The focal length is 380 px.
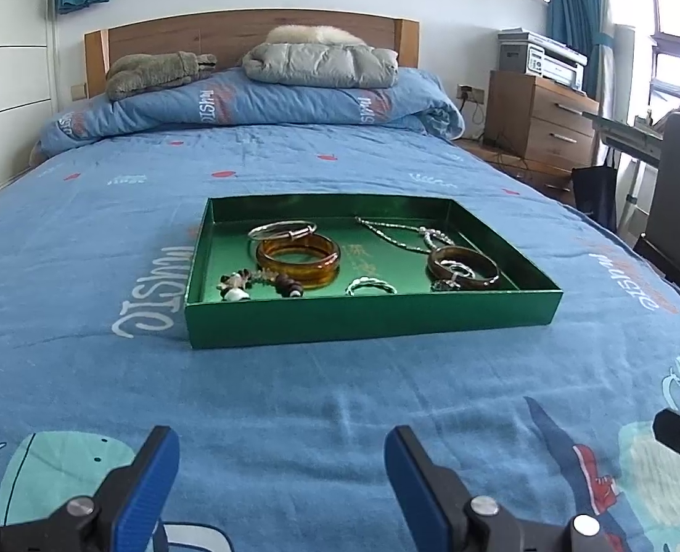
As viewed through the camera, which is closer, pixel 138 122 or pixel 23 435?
pixel 23 435

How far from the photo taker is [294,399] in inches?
8.23

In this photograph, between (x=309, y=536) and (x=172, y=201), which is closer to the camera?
(x=309, y=536)

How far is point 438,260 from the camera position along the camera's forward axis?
0.364m

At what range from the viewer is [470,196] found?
646 mm

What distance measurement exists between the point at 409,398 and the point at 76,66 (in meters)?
2.061

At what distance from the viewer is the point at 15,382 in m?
0.183

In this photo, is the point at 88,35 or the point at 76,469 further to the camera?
the point at 88,35

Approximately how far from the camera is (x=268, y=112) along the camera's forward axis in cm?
118.6

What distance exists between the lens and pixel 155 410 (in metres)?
0.188

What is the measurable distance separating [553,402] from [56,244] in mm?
528

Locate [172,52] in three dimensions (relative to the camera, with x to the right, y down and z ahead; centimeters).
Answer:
(-70.1, -106.3, 139.4)

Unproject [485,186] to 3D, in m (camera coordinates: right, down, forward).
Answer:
(0.308, -0.194, 0.743)

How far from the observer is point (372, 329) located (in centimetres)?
25.7

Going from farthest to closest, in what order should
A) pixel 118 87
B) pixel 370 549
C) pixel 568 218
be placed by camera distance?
pixel 118 87
pixel 568 218
pixel 370 549

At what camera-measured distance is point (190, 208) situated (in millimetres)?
461

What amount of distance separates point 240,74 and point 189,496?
138.1 centimetres

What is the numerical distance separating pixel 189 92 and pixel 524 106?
1473 millimetres

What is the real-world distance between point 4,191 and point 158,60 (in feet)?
2.399

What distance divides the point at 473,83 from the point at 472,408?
2.040 meters

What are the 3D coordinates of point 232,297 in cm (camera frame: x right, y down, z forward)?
(-7.7, 1.5, 26.3)

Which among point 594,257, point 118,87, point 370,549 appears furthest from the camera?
point 118,87

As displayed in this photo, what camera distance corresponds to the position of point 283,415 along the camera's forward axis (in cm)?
19.9
